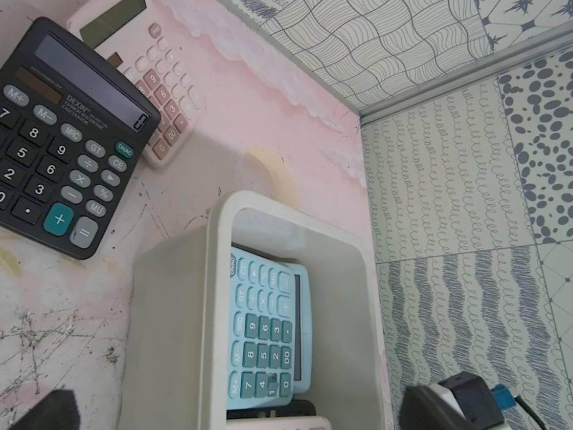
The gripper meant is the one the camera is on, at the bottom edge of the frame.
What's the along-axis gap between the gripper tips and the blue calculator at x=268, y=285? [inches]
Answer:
Something like 7.8 inches.
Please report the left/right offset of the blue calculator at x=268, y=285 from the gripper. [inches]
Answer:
Best guess: 1.1 inches to the right.
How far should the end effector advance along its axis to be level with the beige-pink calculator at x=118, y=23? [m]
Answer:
About 0.300 metres along the axis.
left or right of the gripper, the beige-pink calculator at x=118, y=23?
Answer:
Left!
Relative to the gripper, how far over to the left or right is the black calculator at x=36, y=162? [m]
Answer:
Approximately 0.154 metres to the left.
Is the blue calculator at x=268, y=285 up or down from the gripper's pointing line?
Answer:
To aim directly at the blue calculator at x=268, y=285, the end effector must shift, in its own frame, down.
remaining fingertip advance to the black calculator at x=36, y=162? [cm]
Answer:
About 18.7 centimetres.
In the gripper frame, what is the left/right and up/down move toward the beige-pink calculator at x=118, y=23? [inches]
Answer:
It's 4.4 inches to the left and 3.6 inches up in the gripper's frame.
